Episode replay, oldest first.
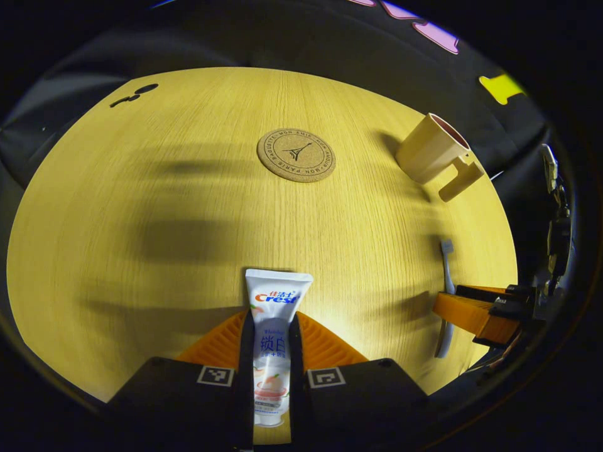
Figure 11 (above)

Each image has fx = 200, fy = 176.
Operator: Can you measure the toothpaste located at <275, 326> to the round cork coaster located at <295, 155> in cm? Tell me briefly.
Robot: 19.1 cm
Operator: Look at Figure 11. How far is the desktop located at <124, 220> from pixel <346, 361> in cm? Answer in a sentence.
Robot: That's roughly 21.0 cm.
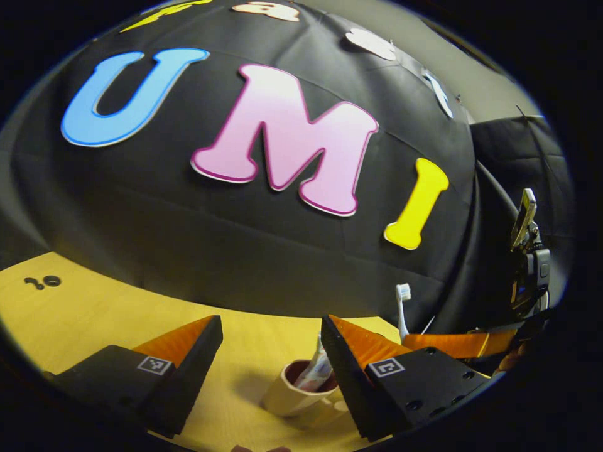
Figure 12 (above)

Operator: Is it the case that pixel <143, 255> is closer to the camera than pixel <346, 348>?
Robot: no
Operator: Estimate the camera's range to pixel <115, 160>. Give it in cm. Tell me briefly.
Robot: Approximately 23.9 cm.
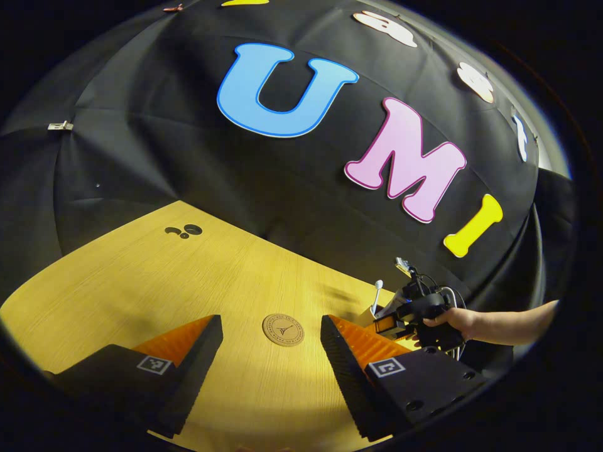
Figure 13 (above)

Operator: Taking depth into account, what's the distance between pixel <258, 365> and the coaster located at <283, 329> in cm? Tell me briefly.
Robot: About 10.7 cm apart.
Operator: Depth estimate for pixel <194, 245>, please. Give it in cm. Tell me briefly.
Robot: Approximately 44.7 cm.
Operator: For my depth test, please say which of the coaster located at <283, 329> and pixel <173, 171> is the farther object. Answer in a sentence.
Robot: Pixel <173, 171> is the farther one.
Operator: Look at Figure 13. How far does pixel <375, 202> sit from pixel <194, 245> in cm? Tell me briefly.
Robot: Just about 51.1 cm.
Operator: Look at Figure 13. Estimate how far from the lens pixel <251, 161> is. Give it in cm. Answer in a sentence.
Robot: The camera is 50.6 cm from pixel <251, 161>.
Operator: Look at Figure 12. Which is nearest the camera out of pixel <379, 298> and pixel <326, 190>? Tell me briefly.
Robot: pixel <326, 190>
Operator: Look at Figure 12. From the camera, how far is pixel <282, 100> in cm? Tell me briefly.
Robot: 32.9 cm.
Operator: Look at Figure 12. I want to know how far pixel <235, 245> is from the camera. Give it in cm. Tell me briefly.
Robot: Close to 38.3 cm.
